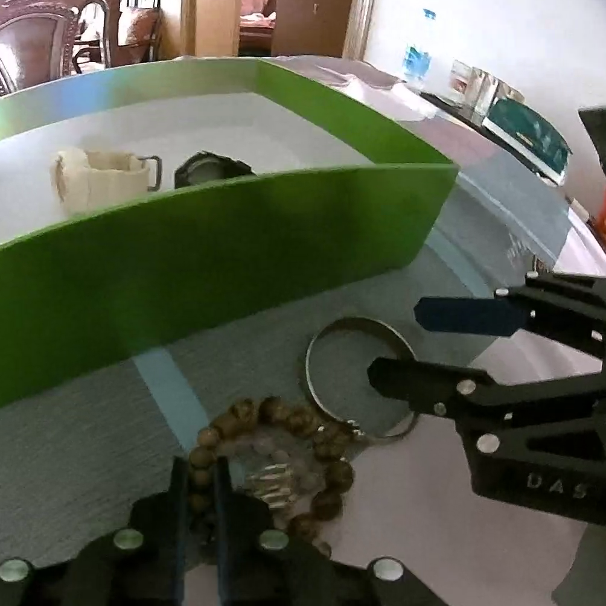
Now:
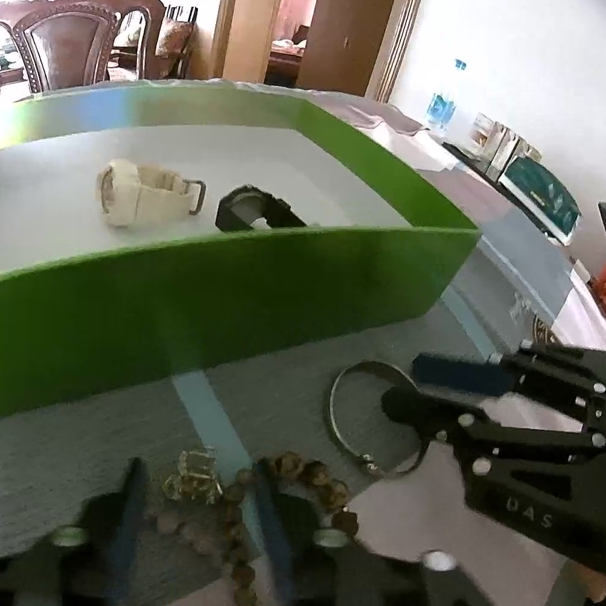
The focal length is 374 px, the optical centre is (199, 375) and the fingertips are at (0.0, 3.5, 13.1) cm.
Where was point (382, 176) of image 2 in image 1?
[350, 125]
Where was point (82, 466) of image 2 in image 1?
[46, 461]
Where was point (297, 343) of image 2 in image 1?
[266, 307]
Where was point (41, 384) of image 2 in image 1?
out of view
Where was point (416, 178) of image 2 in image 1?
[388, 124]
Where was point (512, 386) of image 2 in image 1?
[523, 322]
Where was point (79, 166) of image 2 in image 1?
[37, 161]
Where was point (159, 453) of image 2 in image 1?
[121, 439]
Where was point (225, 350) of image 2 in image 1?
[188, 323]
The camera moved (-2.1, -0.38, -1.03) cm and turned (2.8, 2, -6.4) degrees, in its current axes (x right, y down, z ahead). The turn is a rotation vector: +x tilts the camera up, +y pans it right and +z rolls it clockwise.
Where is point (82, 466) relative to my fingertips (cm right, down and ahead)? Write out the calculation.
Same point in image 1: (46, 461)
Lens distortion: too large to triangulate
Depth by eye ≈ 13.8 cm
Right of the camera ≈ -4.6 cm
Down from the camera ≈ 3.6 cm
From the fingertips = (right, down, depth) - fingertips = (-4.6, 3.6, 13.8) - (0.0, 3.5, 13.1) = (-4.6, 0.1, 0.7) cm
Between the fingers? maybe
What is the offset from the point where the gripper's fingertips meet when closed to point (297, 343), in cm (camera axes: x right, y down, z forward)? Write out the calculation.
Same point in image 1: (266, 307)
Lens distortion: small
With the camera's turn undone = (266, 307) rotated by (-2.8, -2, 6.4) degrees = (258, 333)
Parallax in x = 258 - 297 = -39 px
Pixels from centre = 258 - 199 = 59 px
Depth = (focal length × move right - pixels from centre × move ahead) / parallax = (374 × (-2.1) - 59 × (-1.03)) / (-39) = (-785.4 - (-60.77)) / (-39) = -724.63 / (-39) = 18.6 cm
Right of the camera = (x - centre x) × depth / focal length = (297 - 199) × 18.6 / 374 = 4.9 cm
Down from the camera = (y - centre y) × depth / focal length = (343 - 375) × 18.6 / 374 = -1.6 cm
From the fingertips = (right, down, depth) - fingertips = (4.9, -1.6, 18.6) - (0.0, 3.5, 13.1) = (4.9, -5.1, 5.5) cm
Between the fingers? no
